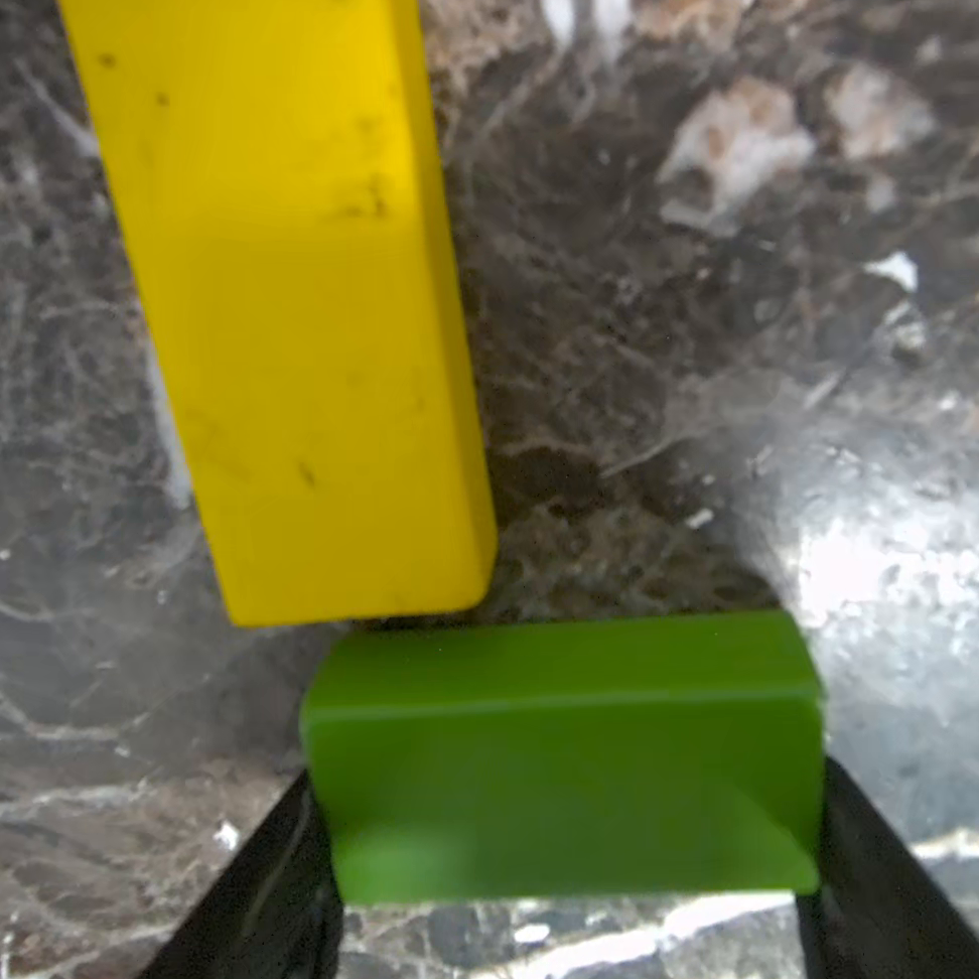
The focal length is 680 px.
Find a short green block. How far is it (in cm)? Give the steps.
Position in the image: (535, 759)
Opposite edges: (309, 765), (822, 750)
Size in the image = sqrt((822 - 309)^2 + (765 - 750)^2) = 513 px
Real size: about 5.8 cm
Depth = focal length * real size / size in the image = 680 * 5.8 / 513 = 7.7 cm
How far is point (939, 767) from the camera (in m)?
0.093
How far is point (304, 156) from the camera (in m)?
0.062
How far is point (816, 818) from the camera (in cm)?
7.8
